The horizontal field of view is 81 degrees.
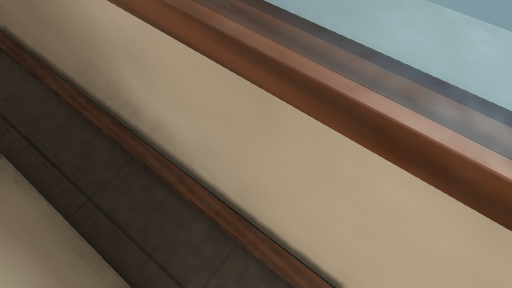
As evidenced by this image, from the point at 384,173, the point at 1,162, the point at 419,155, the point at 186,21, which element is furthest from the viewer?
the point at 1,162

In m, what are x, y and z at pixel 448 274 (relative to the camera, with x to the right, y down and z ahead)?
(0.279, 0.189, 0.436)

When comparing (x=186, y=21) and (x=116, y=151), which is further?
(x=116, y=151)

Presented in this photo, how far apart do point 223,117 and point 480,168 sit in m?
0.41

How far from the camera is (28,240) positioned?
0.64m

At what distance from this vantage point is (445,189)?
237 millimetres

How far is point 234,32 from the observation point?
274 millimetres

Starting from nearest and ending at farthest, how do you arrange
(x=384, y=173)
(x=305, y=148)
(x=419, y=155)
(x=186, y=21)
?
(x=419, y=155)
(x=186, y=21)
(x=384, y=173)
(x=305, y=148)

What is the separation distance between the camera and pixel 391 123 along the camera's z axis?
22.4 centimetres

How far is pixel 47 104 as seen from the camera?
54.11 inches

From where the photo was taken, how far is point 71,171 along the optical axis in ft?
3.92

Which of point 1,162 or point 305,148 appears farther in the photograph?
point 1,162

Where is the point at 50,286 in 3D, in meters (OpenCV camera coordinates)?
(-0.365, 0.253, 0.534)

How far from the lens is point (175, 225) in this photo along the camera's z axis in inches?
42.27

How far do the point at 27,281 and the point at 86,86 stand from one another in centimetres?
89.9

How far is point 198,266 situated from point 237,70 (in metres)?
0.86

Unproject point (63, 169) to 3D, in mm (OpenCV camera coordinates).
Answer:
(-769, 102, 1201)

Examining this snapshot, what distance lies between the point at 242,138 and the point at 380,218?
0.27 m

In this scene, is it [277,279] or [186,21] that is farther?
[277,279]

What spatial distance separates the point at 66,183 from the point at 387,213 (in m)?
1.19

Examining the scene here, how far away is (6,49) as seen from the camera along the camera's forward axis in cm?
143.8

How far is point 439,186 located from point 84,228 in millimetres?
1163

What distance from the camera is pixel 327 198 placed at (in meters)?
0.51
